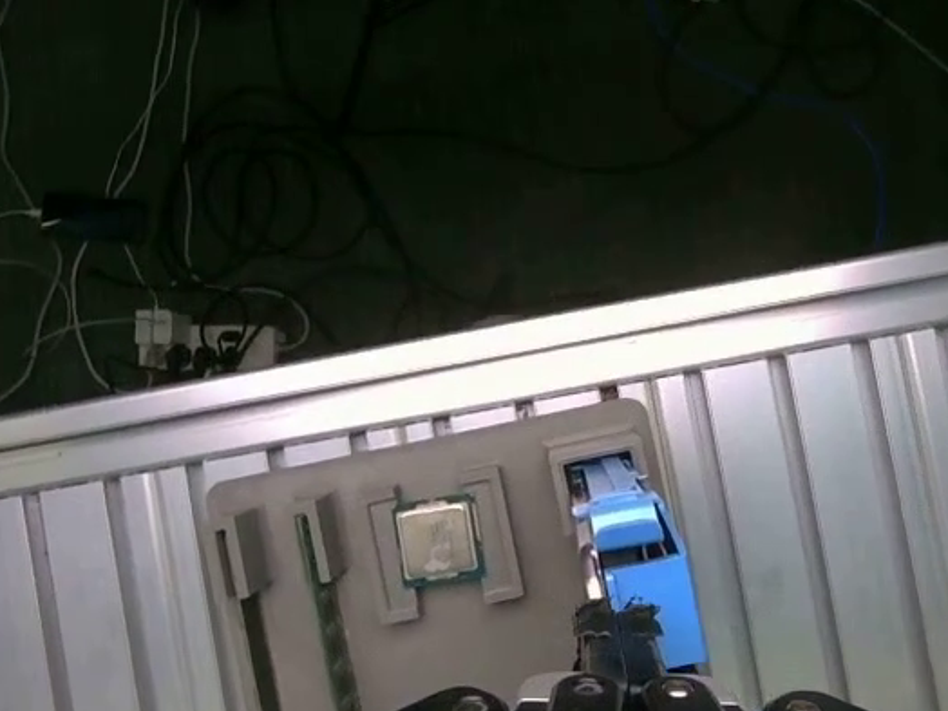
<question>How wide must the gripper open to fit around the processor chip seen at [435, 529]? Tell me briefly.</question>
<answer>Just about 3.3 centimeters.</answer>
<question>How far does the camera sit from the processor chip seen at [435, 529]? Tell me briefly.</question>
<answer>About 31.1 centimeters.</answer>
